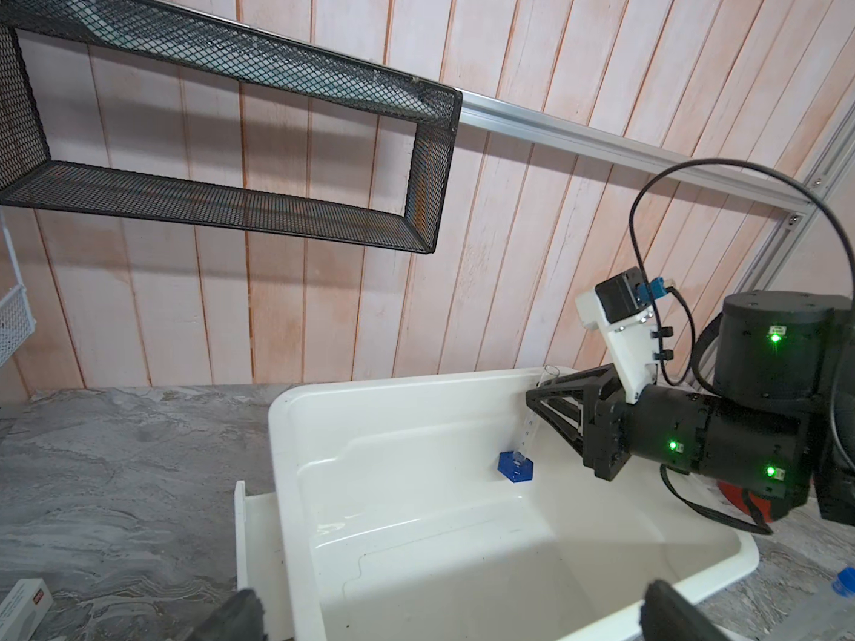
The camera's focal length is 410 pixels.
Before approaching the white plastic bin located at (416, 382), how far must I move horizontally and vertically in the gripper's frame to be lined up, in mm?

27 mm left, 84 mm down

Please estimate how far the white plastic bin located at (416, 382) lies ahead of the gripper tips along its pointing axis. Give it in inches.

10.5 in

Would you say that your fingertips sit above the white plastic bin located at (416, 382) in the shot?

no

